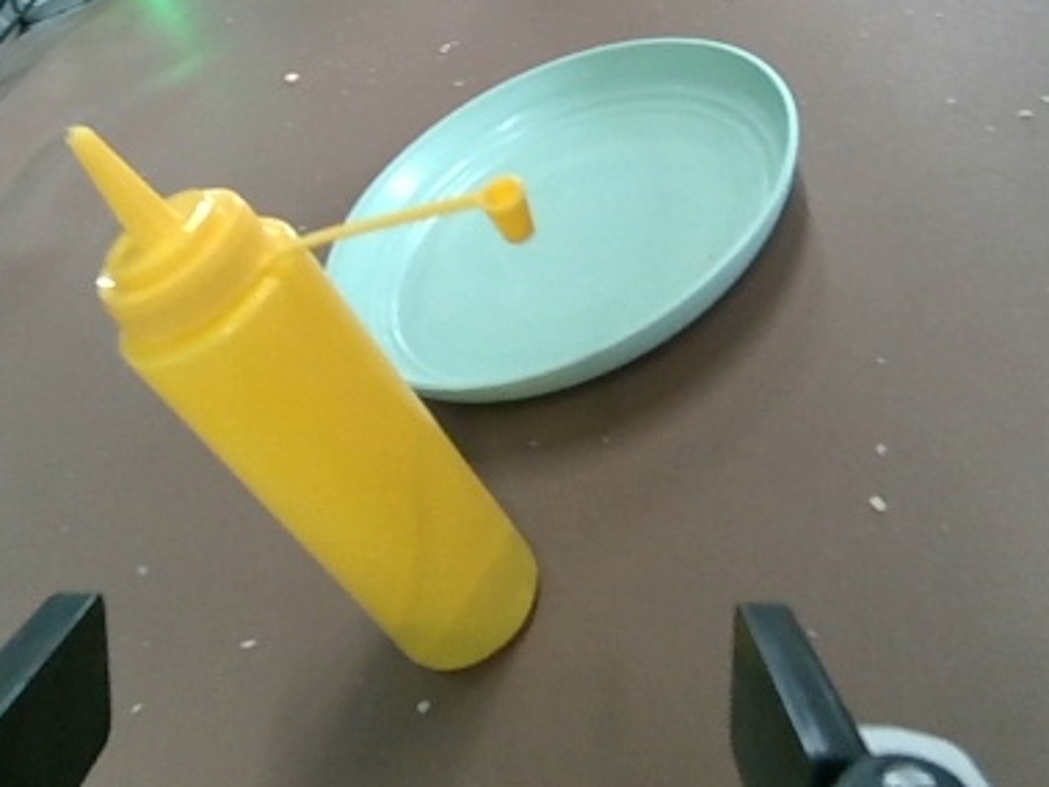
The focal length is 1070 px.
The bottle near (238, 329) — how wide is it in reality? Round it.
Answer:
4 cm
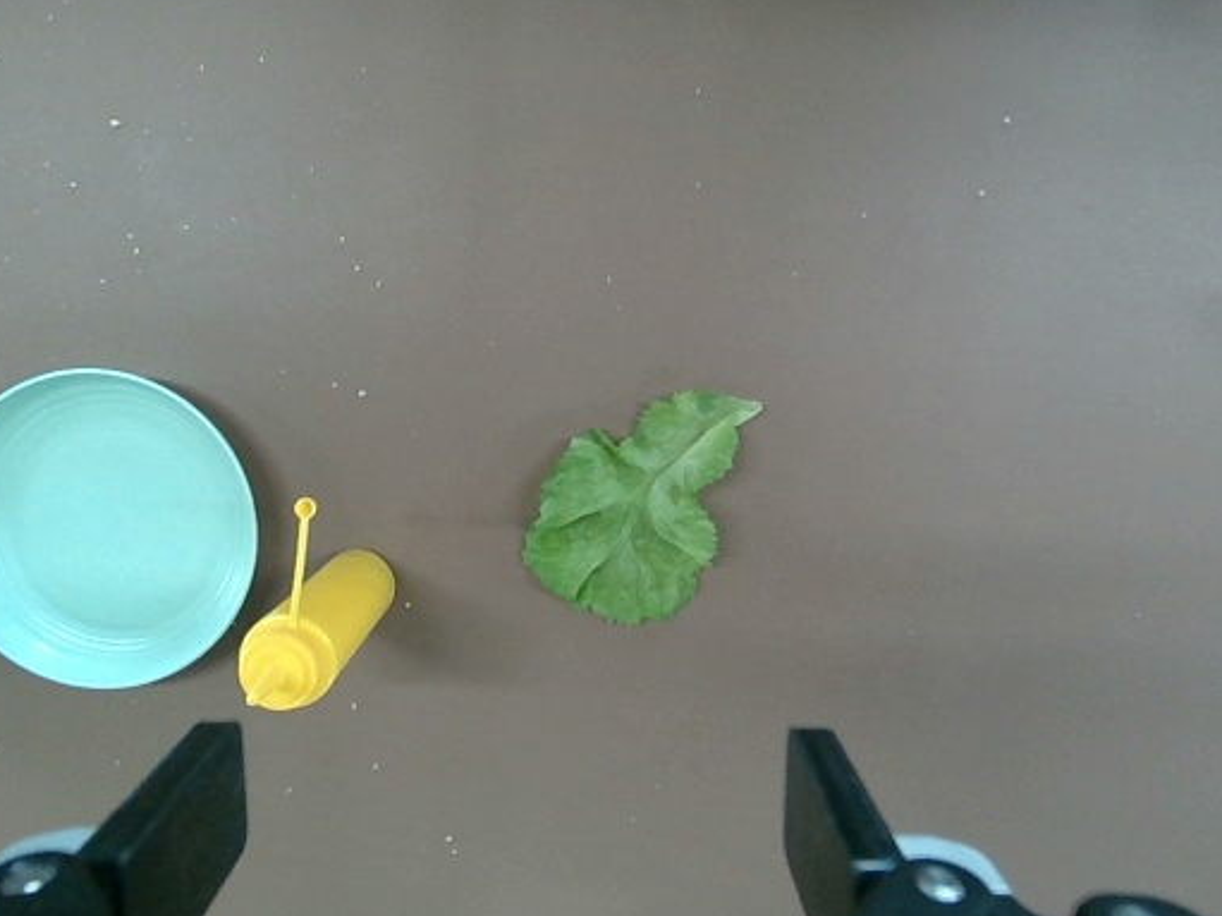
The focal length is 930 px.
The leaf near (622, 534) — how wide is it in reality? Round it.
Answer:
10 cm
